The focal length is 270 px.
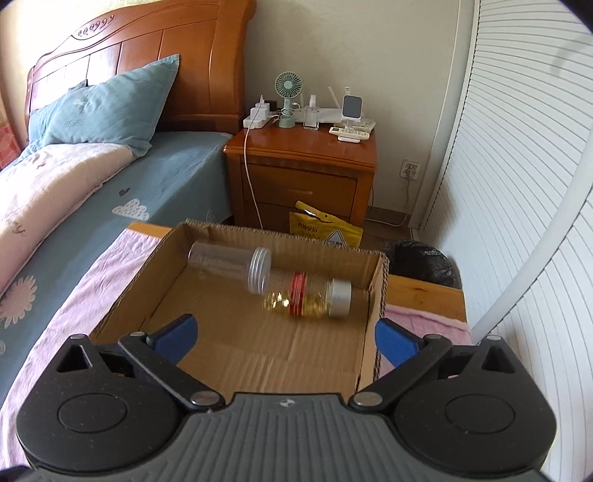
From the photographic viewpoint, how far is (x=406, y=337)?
0.099 m

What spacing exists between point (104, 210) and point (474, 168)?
1.112 m

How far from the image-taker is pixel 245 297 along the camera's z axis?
1.058 ft

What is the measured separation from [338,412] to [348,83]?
3.765ft

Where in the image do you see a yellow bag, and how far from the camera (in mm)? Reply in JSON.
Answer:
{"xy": [326, 230], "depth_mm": 891}

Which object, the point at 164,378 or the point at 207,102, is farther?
the point at 207,102

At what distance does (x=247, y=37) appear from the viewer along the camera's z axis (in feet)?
2.792

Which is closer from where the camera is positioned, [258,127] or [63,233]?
[63,233]

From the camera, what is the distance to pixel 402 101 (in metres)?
0.916

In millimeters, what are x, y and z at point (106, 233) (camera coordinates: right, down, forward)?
(-428, -51, 556)

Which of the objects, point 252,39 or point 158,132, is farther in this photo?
point 158,132

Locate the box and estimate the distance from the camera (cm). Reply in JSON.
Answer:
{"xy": [315, 260], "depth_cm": 31.5}

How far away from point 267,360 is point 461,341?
23.9 centimetres

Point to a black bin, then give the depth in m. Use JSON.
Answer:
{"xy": [419, 260], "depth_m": 0.831}

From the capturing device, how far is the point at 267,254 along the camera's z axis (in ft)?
1.009

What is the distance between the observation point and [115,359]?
75 mm

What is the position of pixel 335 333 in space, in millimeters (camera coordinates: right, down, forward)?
(52, 85, 287)

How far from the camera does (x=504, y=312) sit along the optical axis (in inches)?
16.79

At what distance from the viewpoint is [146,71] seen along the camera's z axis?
78.1cm

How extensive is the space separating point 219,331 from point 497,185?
0.749 m

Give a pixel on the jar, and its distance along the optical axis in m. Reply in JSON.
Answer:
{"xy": [226, 261], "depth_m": 0.309}
